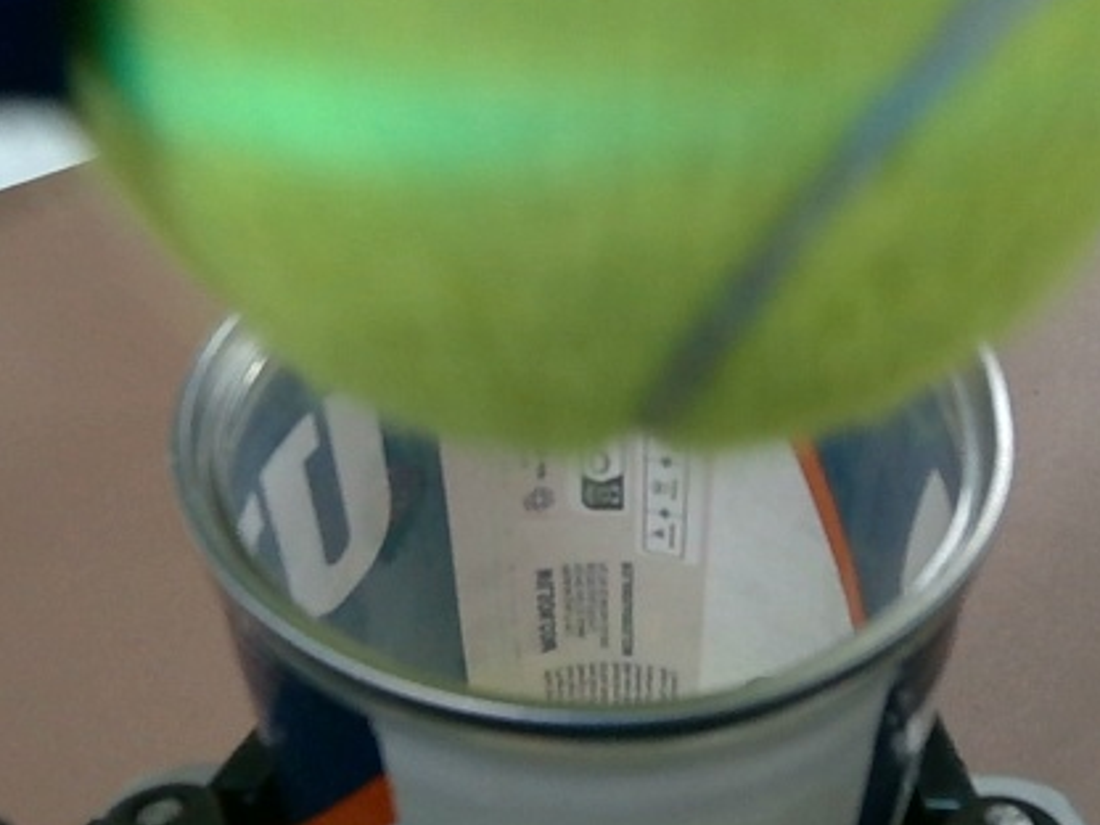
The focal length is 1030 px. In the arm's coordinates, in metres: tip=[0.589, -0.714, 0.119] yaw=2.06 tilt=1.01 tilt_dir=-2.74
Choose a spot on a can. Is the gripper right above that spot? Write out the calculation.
Can: pixel (596, 762)
Going straight down, the gripper lands at: (615, 739)
Offset right in the picture ≈ -0.006 m
Offset up in the picture ≈ -0.045 m
Picture right, in the arm's axes = (cos(yaw), sin(yaw)) = (cos(2.06), sin(2.06)) = (-0.470, 0.883)
Picture up, in the arm's axes = (-sin(yaw), cos(yaw)) = (-0.883, -0.470)
Move = offset right × picture right + offset up × picture up = -0.006 × (-0.470, 0.883) + (-0.045) × (-0.883, -0.470) = (0.043, 0.016) m
Target = tip + move = (0.589, -0.714) + (0.043, 0.016) = (0.632, -0.698) m
Distance to move = √(0.043² + 0.016²) = 0.046 m
Lined up (within 0.02 m)? 0.046 ≥ 0.02, so no
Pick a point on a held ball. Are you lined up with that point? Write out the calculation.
Held ball: pixel (672, 51)
Going straight down, the gripper lands at: (615, 739)
Offset right in the picture ≈ -0.007 m (as if seen from straight overhead; perspective puts the point's pixel right of the landing spot)
Offset up in the picture ≈ -0.029 m (as if seen from straight overhead; perspective puts the point's pixel above the landing spot)
Picture right, in the arm's axes = (cos(yaw), sin(yaw)) = (cos(2.06), sin(2.06)) = (-0.470, 0.883)
Picture up, in the arm's axes = (-sin(yaw), cos(yaw)) = (-0.883, -0.470)
Move = offset right × picture right + offset up × picture up = -0.007 × (-0.470, 0.883) + (-0.029) × (-0.883, -0.470) = (0.029, 0.007) m
Target = tip + move = (0.589, -0.714) + (0.029, 0.007) = (0.618, -0.707) m
Distance to move = √(0.029² + 0.007²) = 0.030 m
Lined up (within 0.02 m)? 0.030 ≥ 0.02, so no
